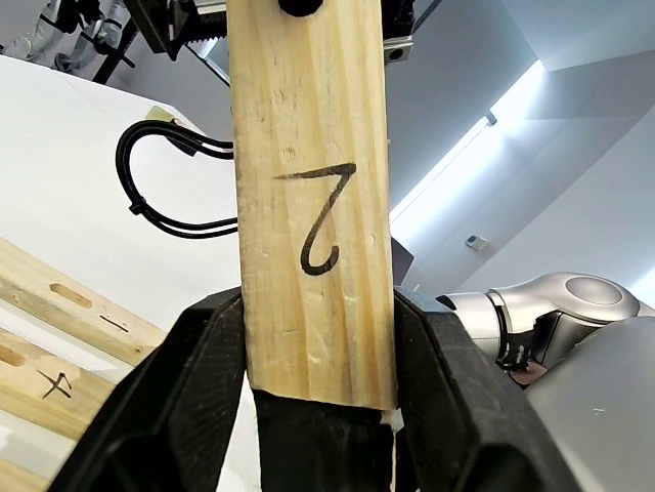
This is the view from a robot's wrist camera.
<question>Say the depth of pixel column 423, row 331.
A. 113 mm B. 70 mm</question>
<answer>B</answer>
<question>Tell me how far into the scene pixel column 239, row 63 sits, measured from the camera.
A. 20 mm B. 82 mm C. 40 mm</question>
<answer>B</answer>
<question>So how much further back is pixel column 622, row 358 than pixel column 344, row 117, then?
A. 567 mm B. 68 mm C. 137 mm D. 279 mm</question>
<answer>C</answer>
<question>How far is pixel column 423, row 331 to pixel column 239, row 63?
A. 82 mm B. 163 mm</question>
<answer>A</answer>
